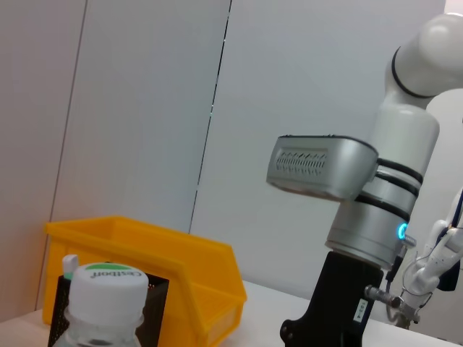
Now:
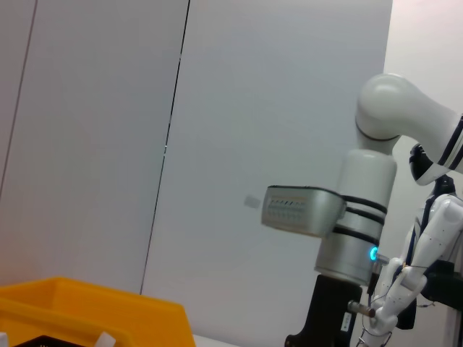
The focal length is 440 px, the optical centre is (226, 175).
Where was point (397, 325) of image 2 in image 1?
[438, 286]
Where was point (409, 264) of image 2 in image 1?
[455, 226]
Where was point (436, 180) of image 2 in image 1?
out of view
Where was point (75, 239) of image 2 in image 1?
[129, 183]
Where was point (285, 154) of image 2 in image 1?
[332, 107]
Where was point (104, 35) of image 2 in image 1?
out of view
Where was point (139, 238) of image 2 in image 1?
[187, 187]
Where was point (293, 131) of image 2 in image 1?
[341, 83]
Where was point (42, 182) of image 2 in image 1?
[100, 127]
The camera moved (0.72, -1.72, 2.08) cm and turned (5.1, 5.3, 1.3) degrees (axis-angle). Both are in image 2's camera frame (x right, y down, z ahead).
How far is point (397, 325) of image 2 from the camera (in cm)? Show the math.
Same point in image 1: (438, 286)
Lens distortion: small
Corrected for the turn = (438, 286) rotated by (-5.1, -5.3, -1.3) degrees = (397, 319)
Disparity in y = 319 - 325 = -6 px, too small to triangulate
Depth ≈ 200.5 cm
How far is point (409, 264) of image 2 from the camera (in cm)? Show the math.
Same point in image 1: (455, 226)
Lens distortion: small
Corrected for the turn = (455, 226) rotated by (-5.1, -5.3, -1.3) degrees = (410, 259)
Disparity in y = 259 - 264 = -5 px, too small to triangulate
Depth ≈ 194.7 cm
